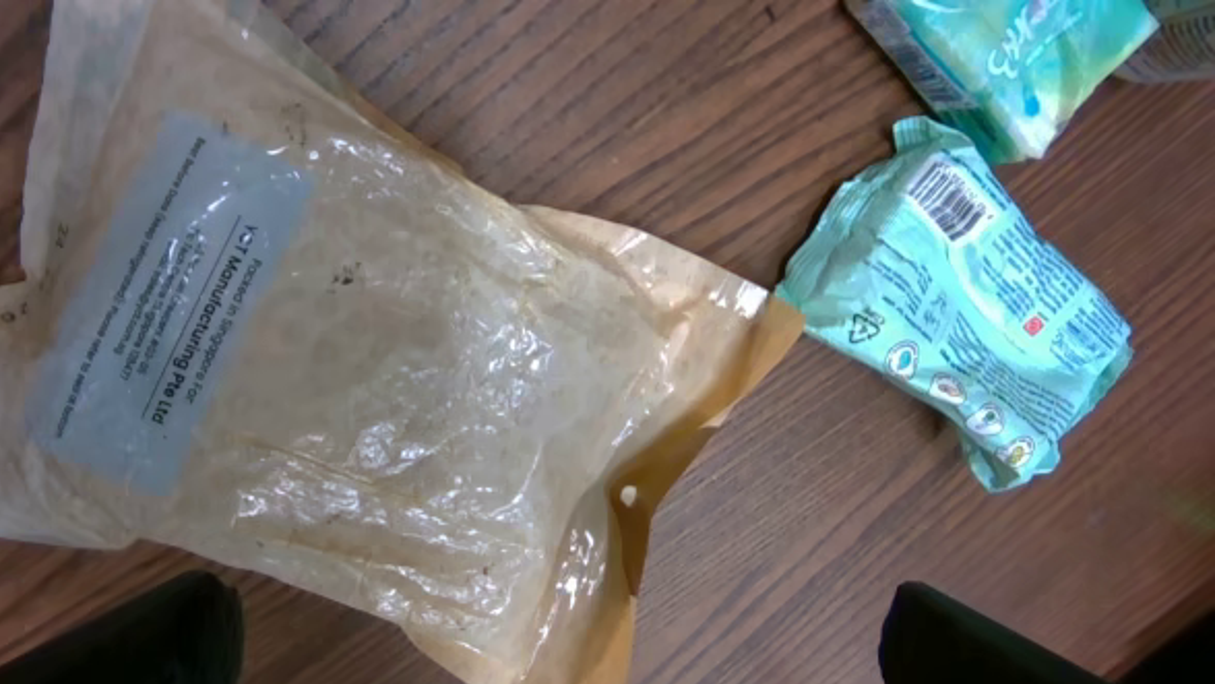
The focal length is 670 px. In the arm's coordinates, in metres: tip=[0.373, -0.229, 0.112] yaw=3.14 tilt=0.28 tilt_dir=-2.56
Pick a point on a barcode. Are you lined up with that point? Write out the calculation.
Barcode: pixel (955, 207)
Where the gripper would land: (479, 412)
Offset right in the picture ≈ 0.148 m
Offset up in the picture ≈ 0.050 m
Picture right, in the arm's axes = (cos(yaw), sin(yaw)) = (cos(3.14), sin(3.14)) = (-1.000, 0.002)
Picture up, in the arm's axes = (-sin(yaw), cos(yaw)) = (-0.002, -1.000)
Move = offset right · picture right + offset up · picture up = 0.148 · (-1.000, 0.002) + 0.050 · (-0.002, -1.000) = (-0.148, -0.050) m
Goal = tip + move = (0.373, -0.229) + (-0.148, -0.050) = (0.225, -0.279) m
Length of the move = √((-0.148)² + (-0.050)²) = 0.156 m
Lined up (within 0.02 m)? 0.156 ≥ 0.02, so no
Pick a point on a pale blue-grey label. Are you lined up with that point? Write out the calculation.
Pale blue-grey label: pixel (211, 207)
Where the gripper would land: (479, 412)
Offset right in the picture ≈ -0.056 m
Offset up in the picture ≈ 0.052 m
Picture right, in the arm's axes = (cos(yaw), sin(yaw)) = (cos(3.14), sin(3.14)) = (-1.000, 0.002)
Picture up, in the arm's axes = (-sin(yaw), cos(yaw)) = (-0.002, -1.000)
Move = offset right · picture right + offset up · picture up = -0.056 · (-1.000, 0.002) + 0.052 · (-0.002, -1.000) = (0.056, -0.052) m
Goal = tip + move = (0.373, -0.229) + (0.056, -0.052) = (0.429, -0.281) m
Length of the move = √(0.056² + (-0.052)²) = 0.076 m
Lined up (within 0.02 m)? 0.076 ≥ 0.02, so no
